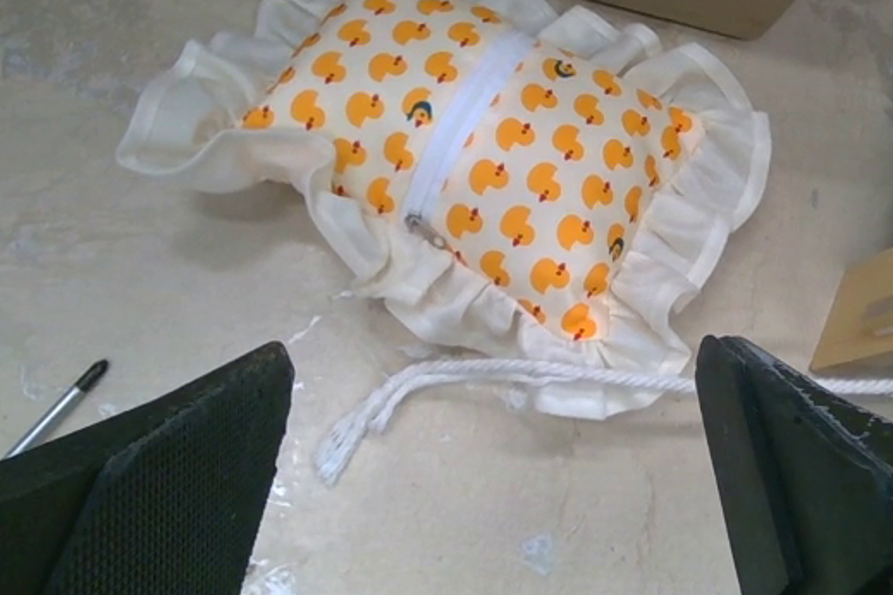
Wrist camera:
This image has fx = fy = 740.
Seen in this image, does the white zip lie left or right of the gripper?
(1) right
(2) left
(2) left
If the gripper's fingertips can go 300 millimetres, is the pillow at [522, 157] close enough to reach in a straight line?
(1) No
(2) Yes
(2) Yes
